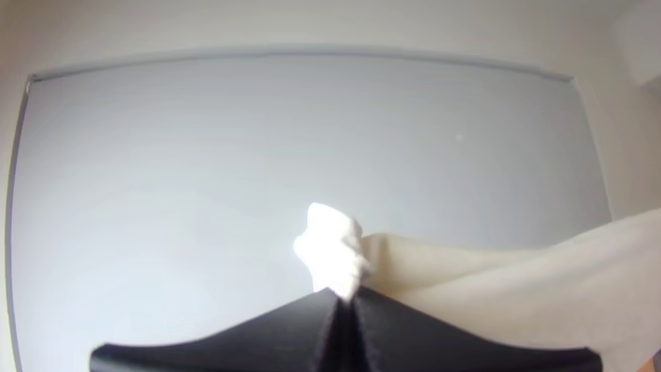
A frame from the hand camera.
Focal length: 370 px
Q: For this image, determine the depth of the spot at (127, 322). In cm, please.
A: About 62.0 cm.
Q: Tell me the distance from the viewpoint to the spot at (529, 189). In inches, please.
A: Somewhere near 32.5 in.
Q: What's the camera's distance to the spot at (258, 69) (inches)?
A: Roughly 31.5 in.
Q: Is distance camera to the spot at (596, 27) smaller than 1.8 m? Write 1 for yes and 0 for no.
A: 1
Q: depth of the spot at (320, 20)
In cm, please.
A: I'd estimate 86.1 cm.
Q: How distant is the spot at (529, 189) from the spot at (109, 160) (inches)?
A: About 39.0 in apart.
